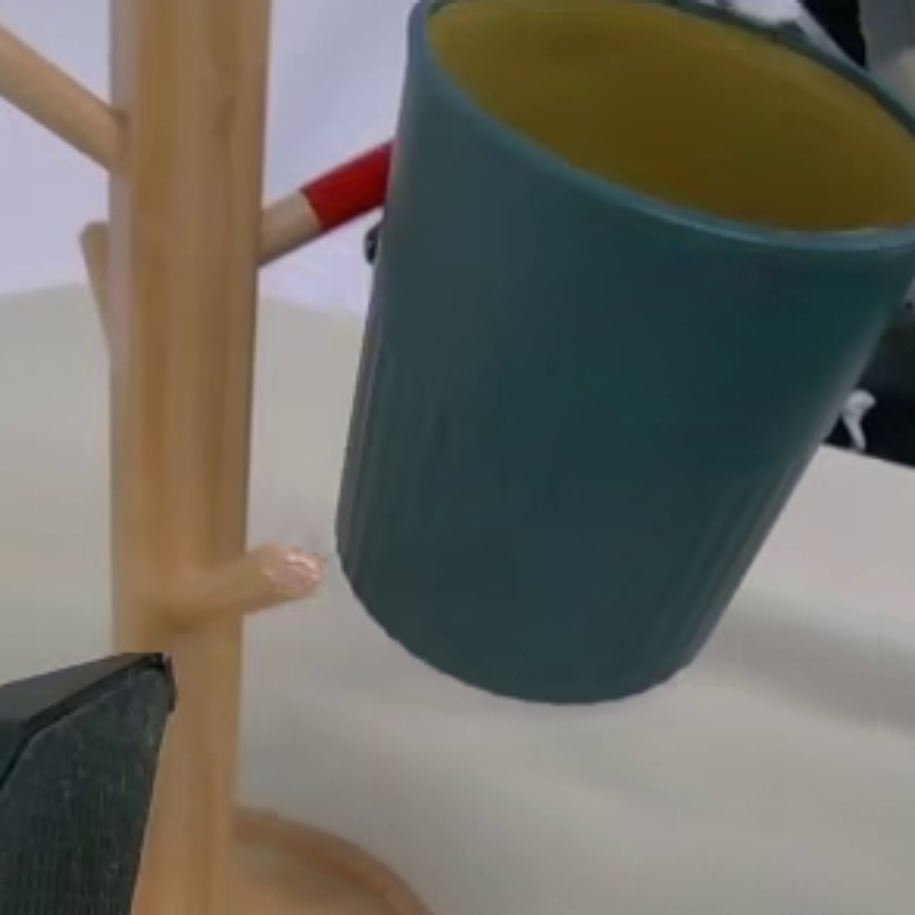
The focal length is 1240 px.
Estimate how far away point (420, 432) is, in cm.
21.1
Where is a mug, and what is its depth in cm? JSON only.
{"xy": [660, 226], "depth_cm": 16.8}
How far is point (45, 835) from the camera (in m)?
0.076
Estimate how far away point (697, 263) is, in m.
0.171
